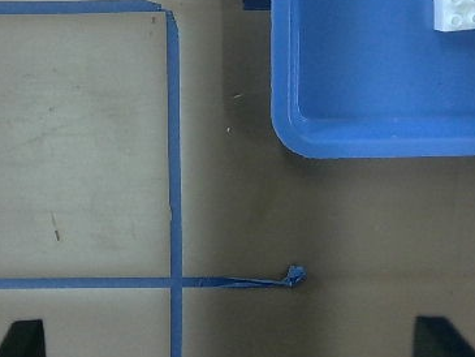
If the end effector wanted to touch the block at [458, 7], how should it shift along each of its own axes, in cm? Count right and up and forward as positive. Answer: (19.0, 9.9, 30.7)
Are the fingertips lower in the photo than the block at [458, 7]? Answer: yes
